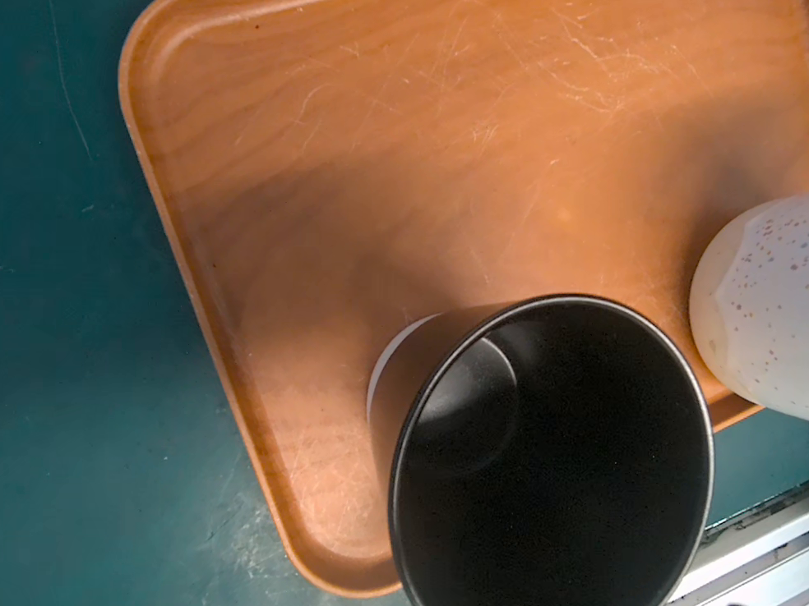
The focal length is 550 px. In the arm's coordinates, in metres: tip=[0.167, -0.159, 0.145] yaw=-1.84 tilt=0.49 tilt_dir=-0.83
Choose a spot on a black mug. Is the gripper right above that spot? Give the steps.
Black mug: pixel (549, 483)
Where the gripper would land: (406, 513)
Offset right in the picture ≈ 0.063 m
Offset up in the picture ≈ -0.021 m (measured parallel to the ground, though from here the point appears above the landing spot)
Picture right, in the arm's axes = (cos(yaw), sin(yaw)) = (cos(-1.84), sin(-1.84)) = (-0.266, -0.964)
Picture up, in the arm's axes = (-sin(yaw), cos(yaw)) = (0.964, -0.266)
Move = offset right × picture right + offset up × picture up = 0.063 × (-0.266, -0.964) + (-0.021) × (0.964, -0.266) = (-0.037, -0.055) m
New position = tip + move = (0.167, -0.159) + (-0.037, -0.055) = (0.130, -0.214) m
Distance to move = √((-0.037)² + (-0.055)²) = 0.066 m
Lined up (within 0.02 m)? 0.066 ≥ 0.02, so no
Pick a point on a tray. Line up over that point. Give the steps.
Tray: pixel (473, 74)
Where the gripper would land: (406, 513)
Offset right in the picture ≈ 0.050 m
Offset up in the picture ≈ 0.124 m
Picture right, in the arm's axes = (cos(yaw), sin(yaw)) = (cos(-1.84), sin(-1.84)) = (-0.266, -0.964)
Picture up, in the arm's axes = (-sin(yaw), cos(yaw)) = (0.964, -0.266)
Move = offset right × picture right + offset up × picture up = 0.050 × (-0.266, -0.964) + 0.124 × (0.964, -0.266) = (0.106, -0.081) m
New position = tip + move = (0.167, -0.159) + (0.106, -0.081) = (0.273, -0.240) m
Distance to move = √(0.106² + (-0.081)²) = 0.133 m
Lined up before moving (within 0.02 m)? 0.133 ≥ 0.02, so no
